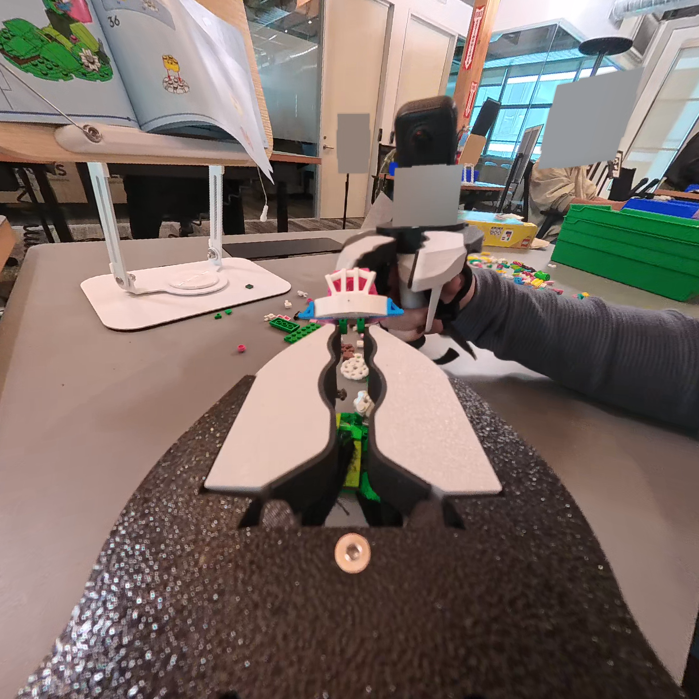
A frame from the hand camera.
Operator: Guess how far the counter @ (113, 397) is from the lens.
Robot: 22.6 cm
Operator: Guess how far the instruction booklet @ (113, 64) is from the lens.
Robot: 24.5 cm
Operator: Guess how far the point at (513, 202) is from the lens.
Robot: 319.8 cm
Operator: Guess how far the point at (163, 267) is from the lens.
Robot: 43.3 cm
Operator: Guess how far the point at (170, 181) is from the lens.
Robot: 154.4 cm
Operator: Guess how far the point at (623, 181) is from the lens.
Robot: 346.5 cm
